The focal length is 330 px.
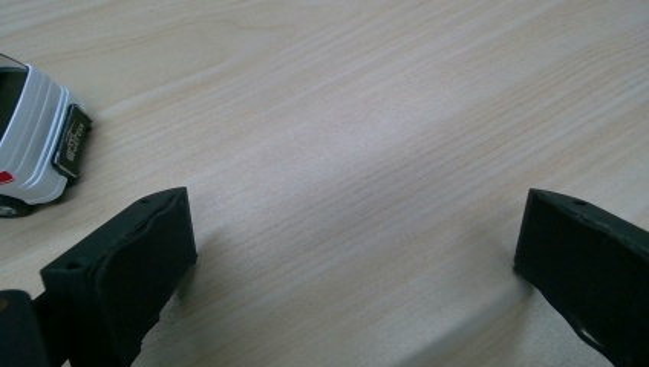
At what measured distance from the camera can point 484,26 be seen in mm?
140

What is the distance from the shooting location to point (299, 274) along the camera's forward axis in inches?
3.86

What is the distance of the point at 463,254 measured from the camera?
0.326ft

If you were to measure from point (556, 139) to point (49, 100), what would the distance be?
0.166 m

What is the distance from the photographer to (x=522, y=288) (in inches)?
3.74

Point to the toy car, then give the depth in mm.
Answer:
(35, 144), 95 mm

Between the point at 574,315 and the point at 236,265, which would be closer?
the point at 574,315

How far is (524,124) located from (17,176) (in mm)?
160

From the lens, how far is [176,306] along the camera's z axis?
3.69 inches

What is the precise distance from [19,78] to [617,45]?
0.213 meters

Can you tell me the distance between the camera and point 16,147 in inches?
3.54

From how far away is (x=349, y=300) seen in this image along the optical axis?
9.5 centimetres

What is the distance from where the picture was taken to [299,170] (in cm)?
11.3

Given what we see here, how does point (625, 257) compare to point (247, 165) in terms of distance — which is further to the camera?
point (247, 165)

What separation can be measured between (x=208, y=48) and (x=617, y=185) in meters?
0.157

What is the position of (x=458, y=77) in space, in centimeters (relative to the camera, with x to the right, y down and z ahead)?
(5.2, -4.1, 12.8)

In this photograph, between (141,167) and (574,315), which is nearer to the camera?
(574,315)

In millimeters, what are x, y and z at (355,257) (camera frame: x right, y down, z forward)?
(9, 22, 99)
